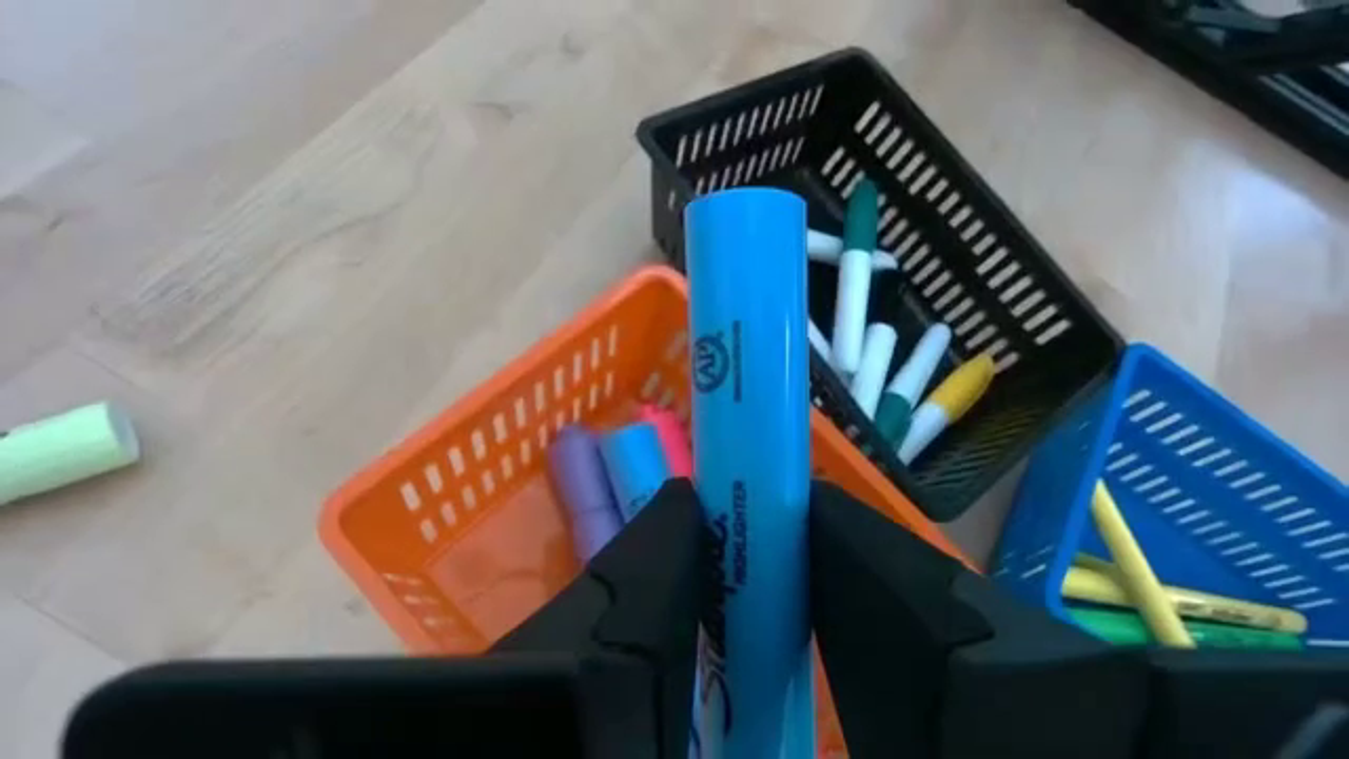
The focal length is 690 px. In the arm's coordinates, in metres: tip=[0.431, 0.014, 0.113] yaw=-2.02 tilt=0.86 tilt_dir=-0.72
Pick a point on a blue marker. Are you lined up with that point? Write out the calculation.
Blue marker: at (749, 317)
Spot straight below the gripper: (743, 506)
Gap right in the image ~ -0.010 m
Gap up in the image ~ 0.016 m
Image right, in the arm's axes = (cos(yaw), sin(yaw)) = (cos(-2.02), sin(-2.02)) = (-0.434, -0.901)
Image up, in the arm's axes = (-sin(yaw), cos(yaw)) = (0.901, -0.434)
Move = gap right * image right + gap up * image up = -0.010 * (-0.434, -0.901) + 0.016 * (0.901, -0.434) = (0.019, 0.002) m
Target = tip + move = (0.431, 0.014) + (0.019, 0.002) = (0.450, 0.016) m
Distance to move = sqrt(0.019**2 + 0.002**2) = 0.019 m
Lined up (within 0.02 m)? 0.019 < 0.02, so yes
